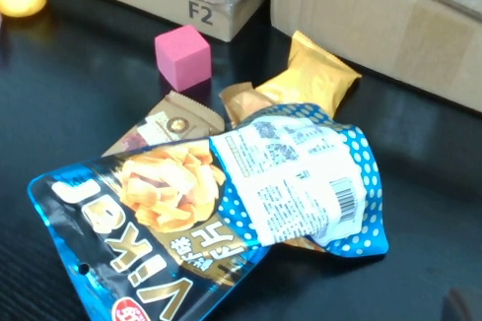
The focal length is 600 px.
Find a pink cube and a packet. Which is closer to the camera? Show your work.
Pink cube: at (183, 53), depth ≈ 52.0 cm
Packet: at (157, 228), depth ≈ 39.8 cm
Compare the depths: 39.8 < 52.0
Closer: packet
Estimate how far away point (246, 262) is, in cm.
40.5
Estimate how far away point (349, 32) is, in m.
0.540
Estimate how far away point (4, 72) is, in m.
0.545
